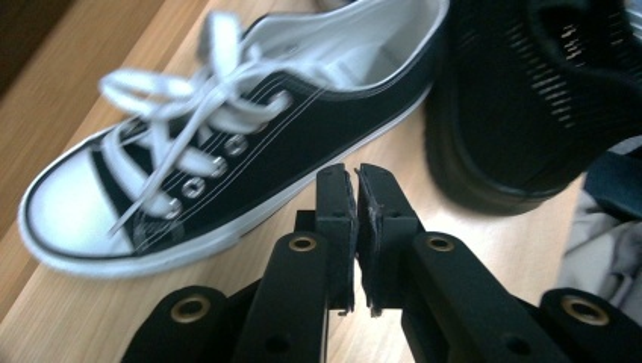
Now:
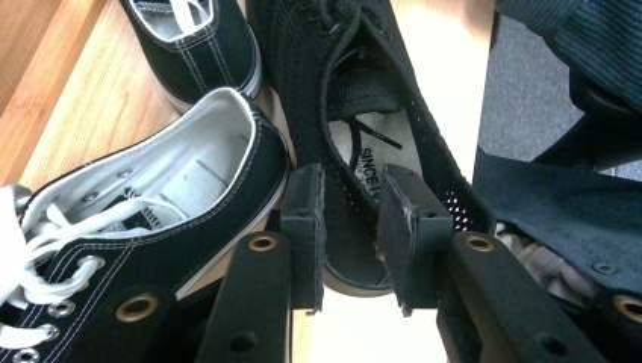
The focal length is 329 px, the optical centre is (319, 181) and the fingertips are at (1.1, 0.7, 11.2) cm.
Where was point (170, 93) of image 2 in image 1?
out of view
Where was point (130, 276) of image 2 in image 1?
[295, 133]
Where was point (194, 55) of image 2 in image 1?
out of view
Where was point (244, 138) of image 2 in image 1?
[388, 55]
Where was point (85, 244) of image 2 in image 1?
[285, 78]
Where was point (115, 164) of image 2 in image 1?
[299, 29]
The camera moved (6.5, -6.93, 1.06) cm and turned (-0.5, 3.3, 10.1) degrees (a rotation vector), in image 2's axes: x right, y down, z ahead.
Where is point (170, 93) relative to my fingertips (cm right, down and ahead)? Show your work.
Match in image 1: out of view, so can't triangulate
Depth ≈ 19.1 cm
Right of the camera = (x - centre x) × depth / focal length = (170 - 319) × 19.1 / 329 = -8.7 cm
Down from the camera = (y - centre y) × depth / focal length = (93 - 181) × 19.1 / 329 = -5.1 cm
From the fingertips = (right, down, depth) - fingertips = (-8.7, -5.1, 19.1) - (1.1, 0.7, 11.2) = (-9.8, -5.8, 7.9) cm
Would the fingertips close on that exact spot? no
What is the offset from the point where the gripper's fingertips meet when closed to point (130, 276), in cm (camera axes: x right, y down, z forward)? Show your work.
Match in image 1: (295, 133)
Lens distortion: small
With the camera's turn undone = (295, 133) rotated by (0.5, -3.3, -10.1) degrees = (268, 136)
Shift in y = 136 - 276 = -140 px
Pixels from centre = 136 - 181 = -45 px
Depth = (focal length × move down - pixels from centre × move ahead) / shift = (329 × (-6.93) - (-45) × 1.06) / (-140) = (-2279.97 - (-47.7)) / (-140) = -2232.27 / (-140) = 15.9 cm
Right of the camera = (x - centre x) × depth / focal length = (130 - 319) × 15.9 / 329 = -9.1 cm
Down from the camera = (y - centre y) × depth / focal length = (276 - 181) × 15.9 / 329 = 4.6 cm
From the fingertips = (right, down, depth) - fingertips = (-9.1, 4.6, 15.9) - (1.1, 0.7, 11.2) = (-10.2, 3.9, 4.7) cm
Would the fingertips close on that exact spot? no
